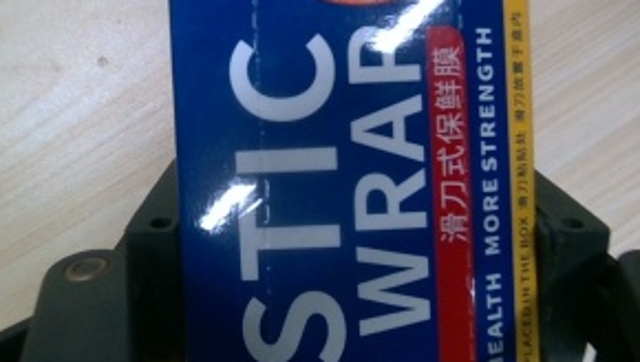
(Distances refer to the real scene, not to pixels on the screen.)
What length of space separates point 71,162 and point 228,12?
0.386ft

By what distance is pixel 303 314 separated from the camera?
7.1cm

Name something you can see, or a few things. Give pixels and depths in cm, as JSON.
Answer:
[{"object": "plastic wrap box", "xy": [347, 151], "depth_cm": 6.9}]

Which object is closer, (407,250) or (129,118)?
(407,250)

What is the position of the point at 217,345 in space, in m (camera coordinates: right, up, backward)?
(-0.015, -0.024, -0.071)

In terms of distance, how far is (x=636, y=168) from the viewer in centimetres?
21.7

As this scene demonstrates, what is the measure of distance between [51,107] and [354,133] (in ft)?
0.42

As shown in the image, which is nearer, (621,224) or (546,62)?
(546,62)

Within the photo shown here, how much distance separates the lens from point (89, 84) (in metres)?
0.16

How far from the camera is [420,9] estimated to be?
0.07m

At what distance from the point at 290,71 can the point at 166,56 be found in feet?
0.36

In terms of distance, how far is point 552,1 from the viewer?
0.640 ft

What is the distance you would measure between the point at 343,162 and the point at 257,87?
1.6 centimetres

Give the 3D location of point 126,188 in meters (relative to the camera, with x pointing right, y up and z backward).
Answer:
(-0.067, -0.003, -0.164)

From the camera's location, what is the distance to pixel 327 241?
0.07 metres

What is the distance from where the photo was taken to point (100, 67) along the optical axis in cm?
15.6

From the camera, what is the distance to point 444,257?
0.07 m

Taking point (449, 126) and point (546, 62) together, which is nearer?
point (449, 126)
